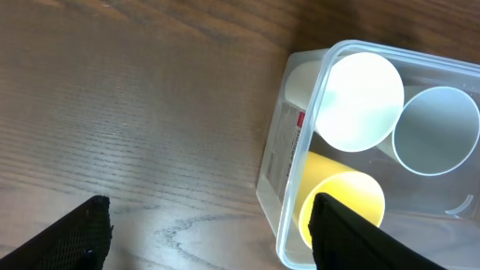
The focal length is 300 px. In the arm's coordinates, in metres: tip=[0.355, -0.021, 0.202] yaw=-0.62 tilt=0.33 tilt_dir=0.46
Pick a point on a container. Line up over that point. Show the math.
Container: at (442, 208)
Going straight down, the gripper lands at: (169, 102)
Error right in the image ≈ 0.337 m
Error up in the image ≈ -0.139 m
Image right, in the arm's axes = (cos(yaw), sin(yaw)) = (cos(-0.62), sin(-0.62)) = (0.814, -0.581)
Image up, in the arm's axes = (-sin(yaw), cos(yaw)) = (0.581, 0.814)
Move = error right · image right + error up · image up = 0.337 · (0.814, -0.581) + (-0.139) · (0.581, 0.814) = (0.194, -0.309) m
New position = tip + move = (0.355, -0.021) + (0.194, -0.309) = (0.549, -0.330) m
Length of the move = √(0.194² + (-0.309)²) = 0.365 m
Already lined up (within 0.02 m)? 0.365 ≥ 0.02, so no
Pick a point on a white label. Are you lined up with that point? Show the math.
White label: at (283, 156)
Going straight down, the gripper lands at: (169, 102)
Error right in the image ≈ 0.107 m
Error up in the image ≈ -0.049 m
Image right, in the arm's axes = (cos(yaw), sin(yaw)) = (cos(-0.62), sin(-0.62)) = (0.814, -0.581)
Image up, in the arm's axes = (-sin(yaw), cos(yaw)) = (0.581, 0.814)
Move = error right · image right + error up · image up = 0.107 · (0.814, -0.581) + (-0.049) · (0.581, 0.814) = (0.059, -0.102) m
New position = tip + move = (0.355, -0.021) + (0.059, -0.102) = (0.414, -0.123) m
Length of the move = √(0.059² + (-0.102)²) = 0.118 m
Lined up (within 0.02 m)? 0.118 ≥ 0.02, so no
